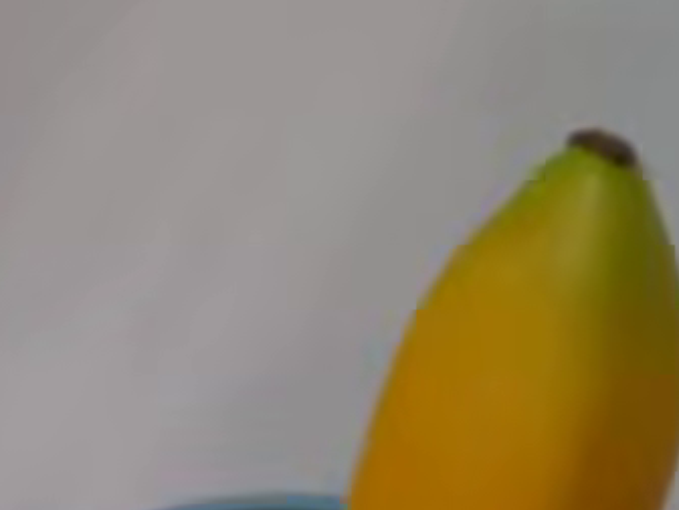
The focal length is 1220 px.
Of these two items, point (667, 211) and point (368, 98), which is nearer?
point (667, 211)

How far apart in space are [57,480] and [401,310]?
0.109 meters

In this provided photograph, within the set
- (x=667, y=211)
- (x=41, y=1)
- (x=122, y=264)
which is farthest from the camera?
(x=41, y=1)

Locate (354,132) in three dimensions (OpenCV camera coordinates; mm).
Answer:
(5, -38, 390)

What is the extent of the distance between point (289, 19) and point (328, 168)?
0.074 m

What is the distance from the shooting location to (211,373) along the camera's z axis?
0.354m

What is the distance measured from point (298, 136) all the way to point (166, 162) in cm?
4.7

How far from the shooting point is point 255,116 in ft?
1.347

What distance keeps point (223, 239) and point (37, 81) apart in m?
0.123

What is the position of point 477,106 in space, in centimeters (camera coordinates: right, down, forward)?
(4.2, -4.5, 37.6)

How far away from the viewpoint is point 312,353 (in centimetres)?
34.5

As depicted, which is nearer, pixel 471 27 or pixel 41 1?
pixel 471 27

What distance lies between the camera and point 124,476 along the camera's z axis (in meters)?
0.344

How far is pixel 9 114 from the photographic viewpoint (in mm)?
460

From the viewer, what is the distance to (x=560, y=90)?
0.367 meters

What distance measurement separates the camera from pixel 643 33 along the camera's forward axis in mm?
367

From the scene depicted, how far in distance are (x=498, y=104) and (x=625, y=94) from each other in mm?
39

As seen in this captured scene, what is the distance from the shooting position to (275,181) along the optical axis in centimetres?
39.0

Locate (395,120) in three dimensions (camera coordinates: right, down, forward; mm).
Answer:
(17, -42, 386)

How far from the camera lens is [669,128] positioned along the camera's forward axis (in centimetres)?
34.3

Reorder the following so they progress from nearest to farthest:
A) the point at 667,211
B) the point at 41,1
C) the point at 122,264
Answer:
the point at 667,211
the point at 122,264
the point at 41,1

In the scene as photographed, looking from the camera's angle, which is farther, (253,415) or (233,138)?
(233,138)

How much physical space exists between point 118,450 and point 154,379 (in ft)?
0.078
